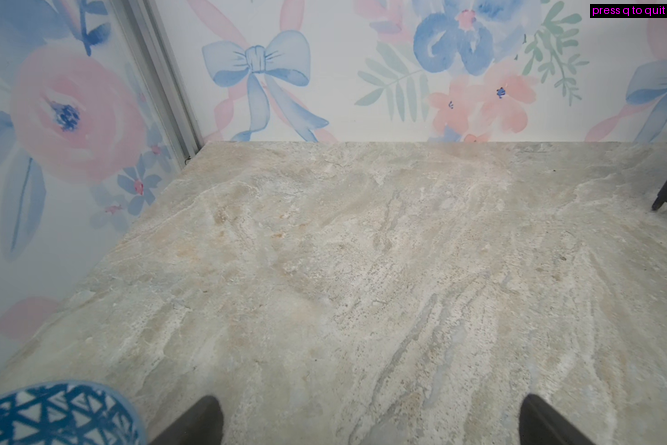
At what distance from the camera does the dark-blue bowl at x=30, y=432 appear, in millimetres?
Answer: 141mm.
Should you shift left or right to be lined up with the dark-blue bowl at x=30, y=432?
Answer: Left.
